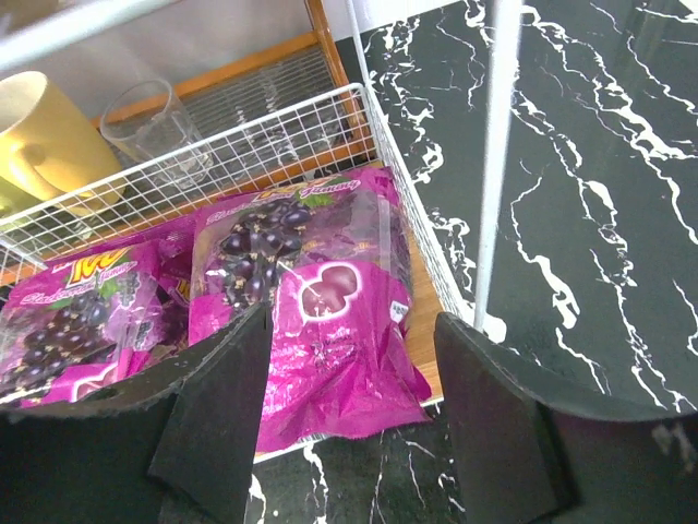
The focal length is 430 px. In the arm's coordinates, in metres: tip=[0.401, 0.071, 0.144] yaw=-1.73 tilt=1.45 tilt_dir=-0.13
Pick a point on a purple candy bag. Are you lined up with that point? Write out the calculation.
Purple candy bag: pixel (316, 248)
Going straight down, the gripper lands at: (379, 371)
Offset right in the image ≈ -0.024 m
Offset up in the image ≈ 0.058 m
Image right, in the arm's axes = (cos(yaw), sin(yaw)) = (cos(-1.73), sin(-1.73)) = (-0.159, -0.987)
Image up, in the arm's axes = (-sin(yaw), cos(yaw)) = (0.987, -0.159)
Move = offset right × image right + offset up × image up = -0.024 × (-0.159, -0.987) + 0.058 × (0.987, -0.159) = (0.061, 0.014) m
Goal = tip + move = (0.401, 0.071) + (0.061, 0.014) = (0.462, 0.085) m
Length of the move = √(0.061² + 0.014²) = 0.063 m
Lined up (within 0.02 m)? 0.063 ≥ 0.02, so no
